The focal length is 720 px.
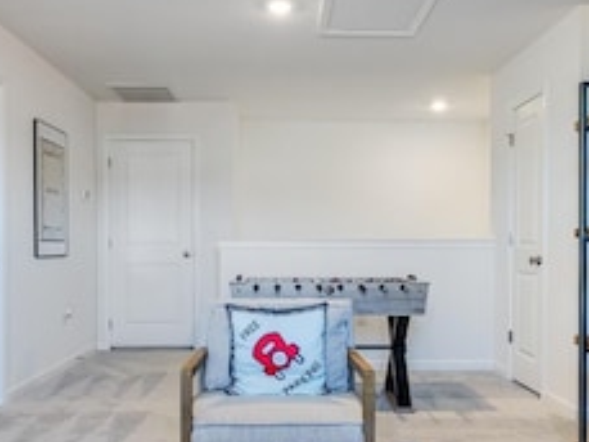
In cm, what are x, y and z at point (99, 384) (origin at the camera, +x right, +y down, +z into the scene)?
(-136, 114, 493)

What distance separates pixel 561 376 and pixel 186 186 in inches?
148

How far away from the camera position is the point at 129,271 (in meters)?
6.62

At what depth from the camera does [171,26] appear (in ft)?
14.7

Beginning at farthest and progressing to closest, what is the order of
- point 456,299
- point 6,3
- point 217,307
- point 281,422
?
point 456,299, point 6,3, point 217,307, point 281,422

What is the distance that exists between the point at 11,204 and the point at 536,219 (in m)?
3.37

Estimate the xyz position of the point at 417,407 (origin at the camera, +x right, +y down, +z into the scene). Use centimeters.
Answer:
(74, 113, 428)

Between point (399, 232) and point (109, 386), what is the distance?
12.3ft

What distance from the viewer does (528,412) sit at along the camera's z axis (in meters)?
4.15

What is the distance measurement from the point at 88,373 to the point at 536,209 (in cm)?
339

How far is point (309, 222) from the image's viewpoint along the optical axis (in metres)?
7.61

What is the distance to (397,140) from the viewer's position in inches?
301

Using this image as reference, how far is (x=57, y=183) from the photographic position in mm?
5436

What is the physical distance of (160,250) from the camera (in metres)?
6.63

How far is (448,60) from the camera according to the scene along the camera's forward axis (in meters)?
5.27

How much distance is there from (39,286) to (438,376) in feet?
9.76

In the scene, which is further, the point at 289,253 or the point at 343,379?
the point at 289,253

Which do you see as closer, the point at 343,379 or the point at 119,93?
the point at 343,379

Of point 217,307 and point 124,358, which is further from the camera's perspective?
point 124,358

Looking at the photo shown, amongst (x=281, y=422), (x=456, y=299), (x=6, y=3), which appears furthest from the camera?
(x=456, y=299)

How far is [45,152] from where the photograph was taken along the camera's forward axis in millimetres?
5156

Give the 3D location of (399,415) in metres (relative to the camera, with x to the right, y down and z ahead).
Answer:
(0.60, 1.12, 4.09)

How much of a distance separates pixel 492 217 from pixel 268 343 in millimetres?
3368
